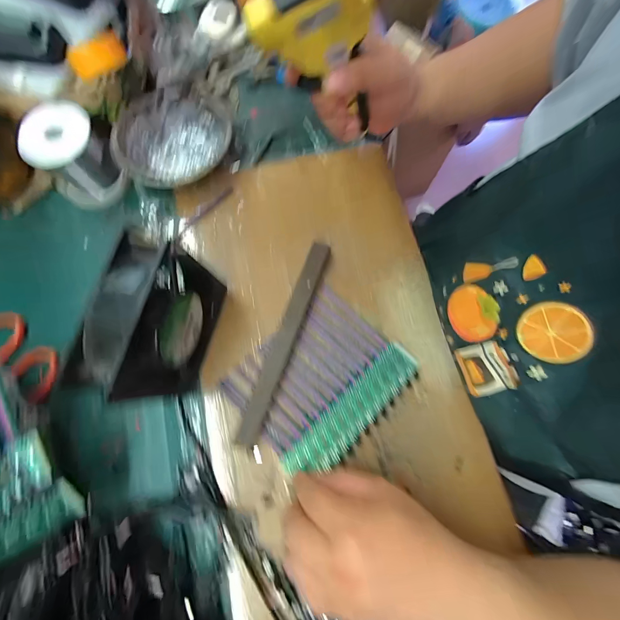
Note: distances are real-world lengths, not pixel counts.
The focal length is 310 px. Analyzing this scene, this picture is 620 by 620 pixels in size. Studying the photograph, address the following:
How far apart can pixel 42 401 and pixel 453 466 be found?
0.396 meters

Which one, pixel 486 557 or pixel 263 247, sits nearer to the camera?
pixel 486 557

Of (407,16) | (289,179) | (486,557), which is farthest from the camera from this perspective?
(407,16)

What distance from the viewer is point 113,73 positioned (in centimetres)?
31.9

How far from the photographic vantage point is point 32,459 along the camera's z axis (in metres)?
0.217

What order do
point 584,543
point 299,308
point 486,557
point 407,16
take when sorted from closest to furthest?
point 486,557 < point 299,308 < point 584,543 < point 407,16

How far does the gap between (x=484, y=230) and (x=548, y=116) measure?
0.091 meters

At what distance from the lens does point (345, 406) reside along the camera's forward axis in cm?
29.5

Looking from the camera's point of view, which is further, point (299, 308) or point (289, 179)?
point (289, 179)

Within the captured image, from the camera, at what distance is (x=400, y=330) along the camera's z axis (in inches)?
12.54

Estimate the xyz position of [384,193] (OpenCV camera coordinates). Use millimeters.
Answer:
(89, -139, 367)

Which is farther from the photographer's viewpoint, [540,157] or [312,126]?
[312,126]

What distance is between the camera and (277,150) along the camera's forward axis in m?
0.379

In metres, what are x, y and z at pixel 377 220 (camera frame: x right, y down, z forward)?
(0.079, -0.104, 0.357)

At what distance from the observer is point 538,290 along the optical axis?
0.237 metres

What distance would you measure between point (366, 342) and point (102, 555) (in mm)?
277

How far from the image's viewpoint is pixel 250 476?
0.933 feet

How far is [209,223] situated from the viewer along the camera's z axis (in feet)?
1.155

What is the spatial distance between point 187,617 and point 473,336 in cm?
33.5

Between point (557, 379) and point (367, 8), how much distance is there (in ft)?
1.013

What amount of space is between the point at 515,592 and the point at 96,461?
14.00 inches

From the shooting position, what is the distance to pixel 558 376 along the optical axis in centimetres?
23.2

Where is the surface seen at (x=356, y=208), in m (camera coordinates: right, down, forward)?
(0.055, -0.120, 0.362)
